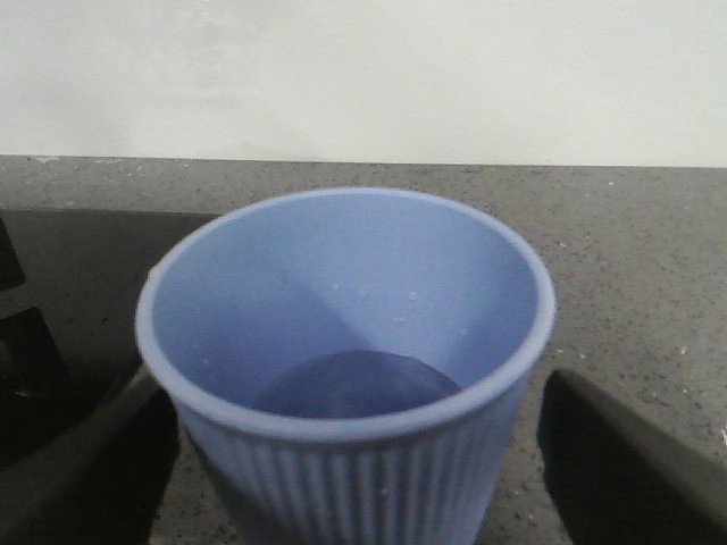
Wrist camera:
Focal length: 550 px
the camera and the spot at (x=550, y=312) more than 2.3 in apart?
Yes.
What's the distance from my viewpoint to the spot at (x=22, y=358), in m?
0.255 m.
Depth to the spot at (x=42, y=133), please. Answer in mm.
453 mm.
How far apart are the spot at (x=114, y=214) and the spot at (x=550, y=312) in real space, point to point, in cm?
34.6 cm.
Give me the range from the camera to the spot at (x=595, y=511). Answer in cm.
8.8 cm.
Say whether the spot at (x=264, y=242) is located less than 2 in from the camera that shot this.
No.
